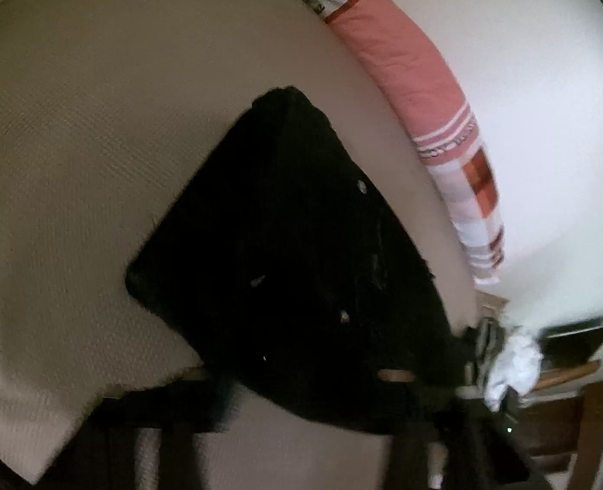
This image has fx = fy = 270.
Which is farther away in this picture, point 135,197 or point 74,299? Point 135,197
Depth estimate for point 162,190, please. Around 13.5 centimeters
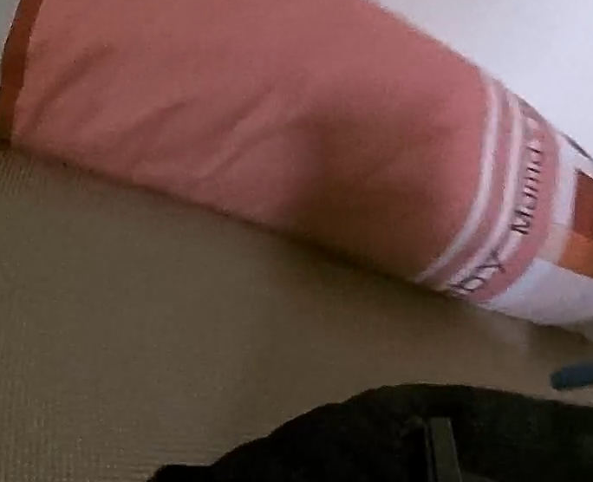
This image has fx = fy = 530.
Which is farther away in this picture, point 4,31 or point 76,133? Point 76,133
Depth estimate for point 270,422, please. Around 25.1 centimeters
